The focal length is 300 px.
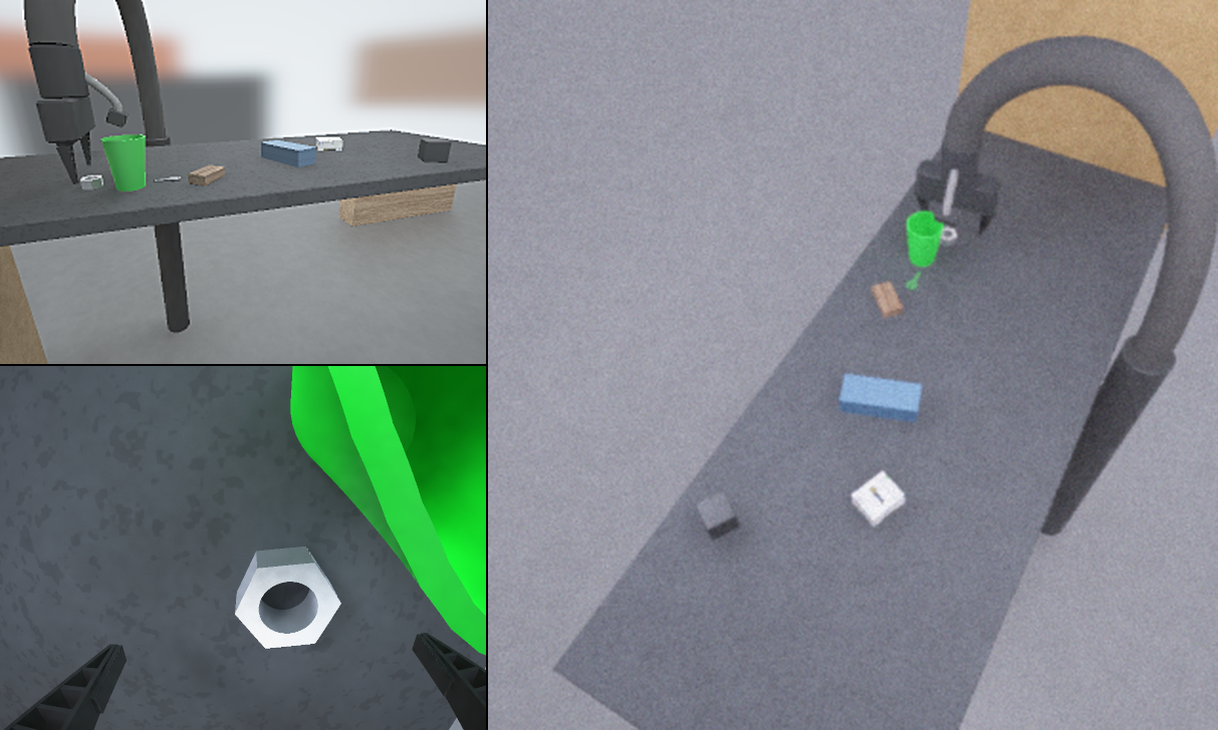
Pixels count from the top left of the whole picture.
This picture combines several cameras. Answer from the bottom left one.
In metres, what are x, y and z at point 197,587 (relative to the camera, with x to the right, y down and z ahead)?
(-0.018, 0.015, 0.117)

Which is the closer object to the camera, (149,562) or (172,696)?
(149,562)

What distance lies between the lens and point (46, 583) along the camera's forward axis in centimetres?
11.9

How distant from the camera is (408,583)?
0.114m

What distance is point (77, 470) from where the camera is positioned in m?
0.103

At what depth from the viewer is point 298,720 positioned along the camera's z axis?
0.466ft

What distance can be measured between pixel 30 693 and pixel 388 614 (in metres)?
0.215

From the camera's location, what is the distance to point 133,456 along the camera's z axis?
101 mm

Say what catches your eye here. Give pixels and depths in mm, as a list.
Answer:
- nut (296, 618): 111 mm
- cup (468, 458): 65 mm

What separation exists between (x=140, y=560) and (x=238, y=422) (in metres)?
0.064

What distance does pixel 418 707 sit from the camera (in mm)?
140

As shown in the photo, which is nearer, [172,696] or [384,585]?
[384,585]

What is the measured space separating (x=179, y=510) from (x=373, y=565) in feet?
0.255

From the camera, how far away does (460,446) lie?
68mm

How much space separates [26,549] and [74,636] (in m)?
0.048

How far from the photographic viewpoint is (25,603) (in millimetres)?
123

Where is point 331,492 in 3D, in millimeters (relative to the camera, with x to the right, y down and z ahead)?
(32, -20, 104)
